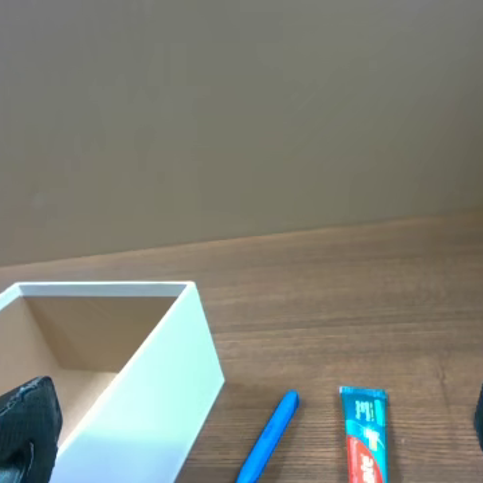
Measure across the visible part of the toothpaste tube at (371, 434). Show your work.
Physical span ~ 2.6 cm
Endpoints: (346, 434), (385, 434)
Apparent span = 385 - 346 = 39 px
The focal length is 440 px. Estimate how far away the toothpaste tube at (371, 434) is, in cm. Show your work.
Depth = focal length * physical span / apparent span = 440 * 2.6 / 39 = 29.3 cm
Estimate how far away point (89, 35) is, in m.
0.53
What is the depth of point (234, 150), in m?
0.59
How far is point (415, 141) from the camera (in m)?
0.56
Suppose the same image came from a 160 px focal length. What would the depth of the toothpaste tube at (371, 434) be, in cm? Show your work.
Depth = focal length * physical span / apparent span = 160 * 2.6 / 39 = 10.7 cm
